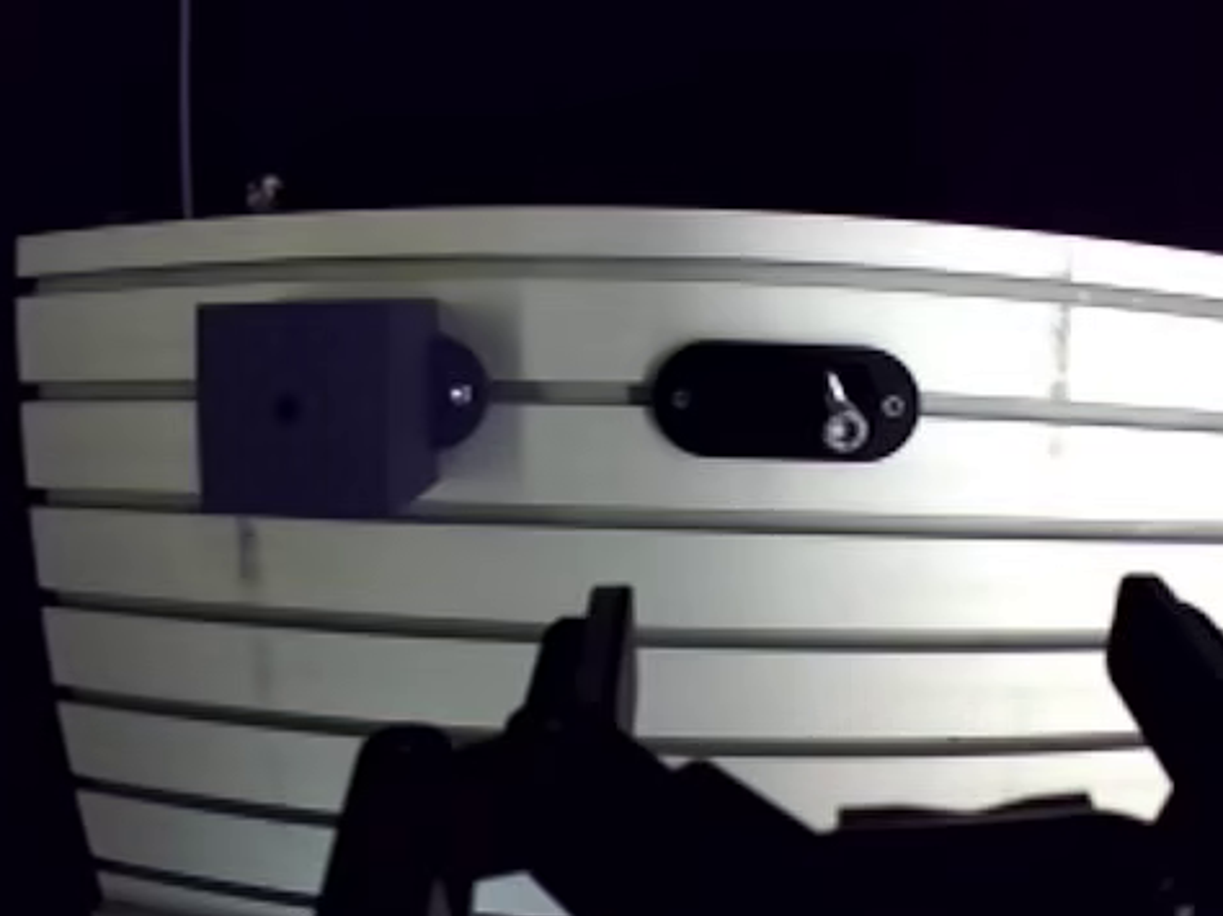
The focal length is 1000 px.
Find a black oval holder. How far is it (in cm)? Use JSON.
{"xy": [752, 401], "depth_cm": 38.0}
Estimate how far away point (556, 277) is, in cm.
38.3
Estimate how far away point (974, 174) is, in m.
0.38
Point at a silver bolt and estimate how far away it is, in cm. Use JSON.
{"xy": [842, 416], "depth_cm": 37.8}
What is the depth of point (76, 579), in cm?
40.2
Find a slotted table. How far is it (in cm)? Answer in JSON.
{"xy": [906, 581], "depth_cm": 40.6}
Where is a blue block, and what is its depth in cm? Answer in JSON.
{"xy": [313, 403], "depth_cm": 31.9}
